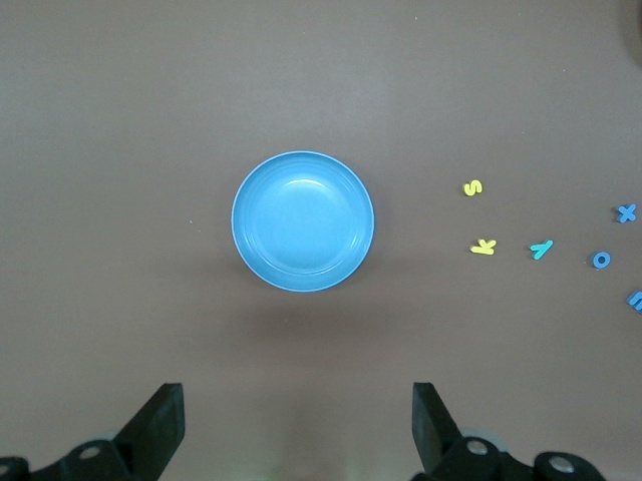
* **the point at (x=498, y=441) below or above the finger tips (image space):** below
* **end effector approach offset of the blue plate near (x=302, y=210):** 15.5 inches
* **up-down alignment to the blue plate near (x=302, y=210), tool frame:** 3.0 inches up
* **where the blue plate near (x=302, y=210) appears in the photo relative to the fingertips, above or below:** above
